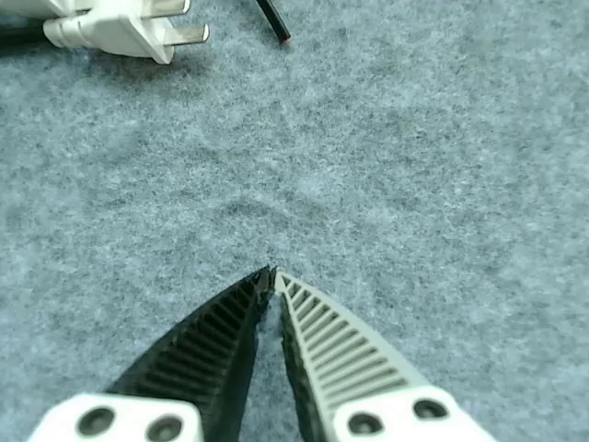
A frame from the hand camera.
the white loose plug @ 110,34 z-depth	13.0 centimeters
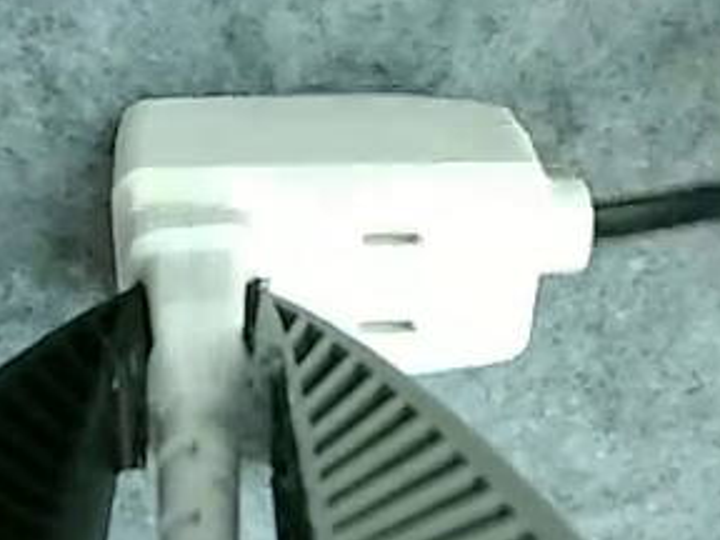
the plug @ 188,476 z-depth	11.7 centimeters
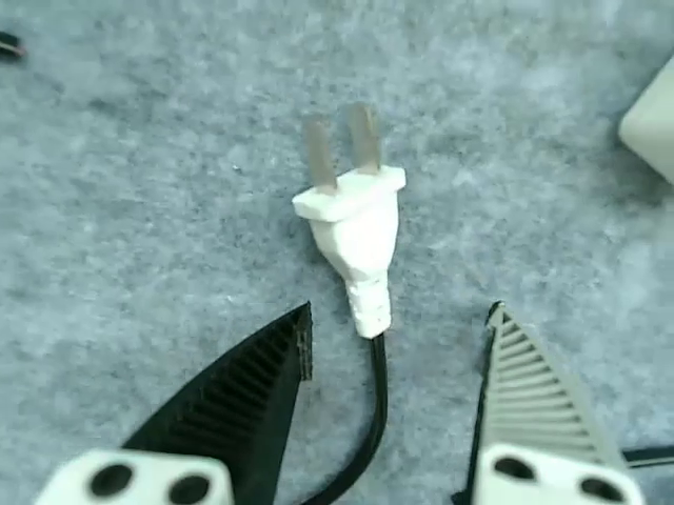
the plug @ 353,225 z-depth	10.0 centimeters
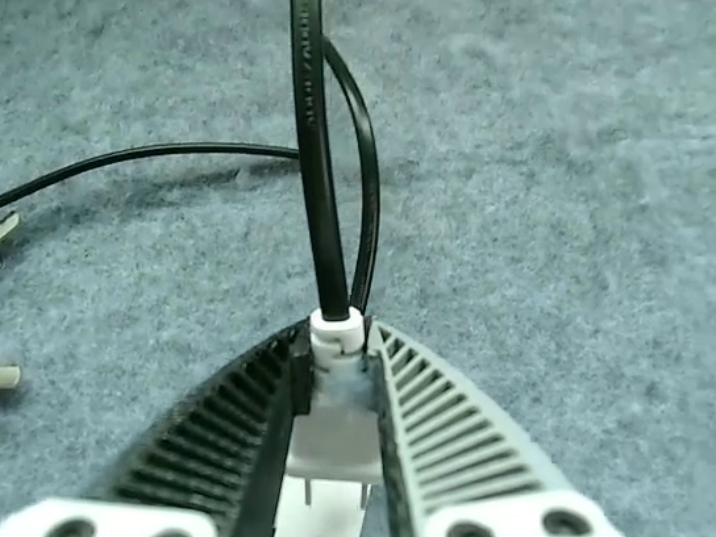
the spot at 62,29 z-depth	21.5 centimeters
